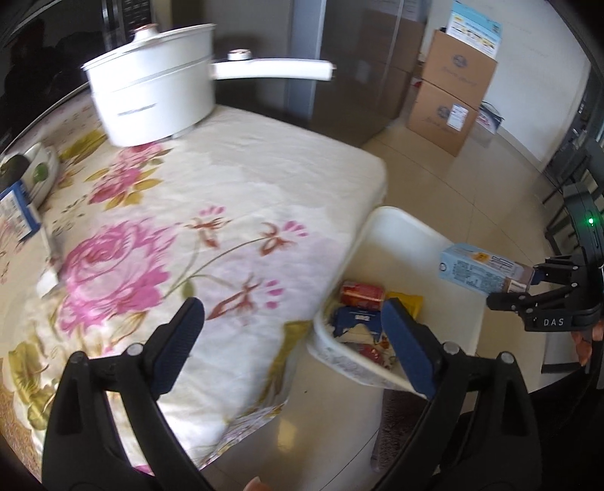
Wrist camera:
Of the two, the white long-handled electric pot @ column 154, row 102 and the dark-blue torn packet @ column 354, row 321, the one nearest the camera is the white long-handled electric pot.
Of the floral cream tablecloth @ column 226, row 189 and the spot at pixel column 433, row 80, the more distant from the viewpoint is the spot at pixel column 433, row 80.
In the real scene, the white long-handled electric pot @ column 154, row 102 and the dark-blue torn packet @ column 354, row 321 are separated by 0.502 m, point to point.
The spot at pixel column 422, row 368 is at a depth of 0.064 m.
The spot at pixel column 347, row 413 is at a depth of 0.368 m.
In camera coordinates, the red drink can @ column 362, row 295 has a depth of 0.429 m.
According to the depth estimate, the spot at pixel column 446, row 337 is 0.283 m from the camera.
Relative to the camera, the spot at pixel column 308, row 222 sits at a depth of 0.232 m.
